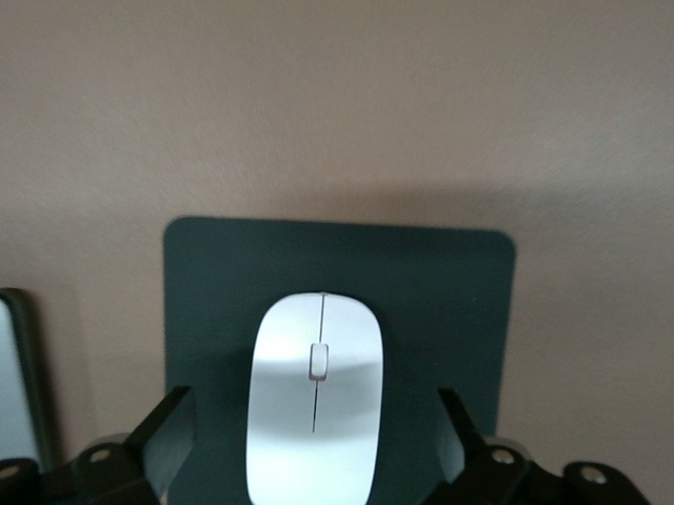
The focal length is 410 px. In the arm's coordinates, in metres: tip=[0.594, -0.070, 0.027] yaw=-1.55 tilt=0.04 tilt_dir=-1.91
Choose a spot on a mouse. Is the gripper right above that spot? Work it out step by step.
Mouse: at (317, 395)
Where the gripper would land: (315, 400)
Error right in the picture: about 0.000 m
Error up in the picture: about 0.003 m
Picture right, in the arm's axes = (cos(yaw), sin(yaw)) = (cos(-1.55), sin(-1.55)) = (0.021, -1.000)
Picture up, in the arm's axes = (-sin(yaw), cos(yaw)) = (1.000, 0.021)
Move = error right * picture right + error up * picture up = 0.000 * (0.021, -1.000) + 0.003 * (1.000, 0.021) = (0.003, 0.000) m
Target = tip + move = (0.594, -0.070) + (0.003, 0.000) = (0.597, -0.070) m
Length of the move = sqrt(0.003^2 + 0.000^2) = 0.003 m
Lined up (within 0.02 m)? 0.003 < 0.02, so yes
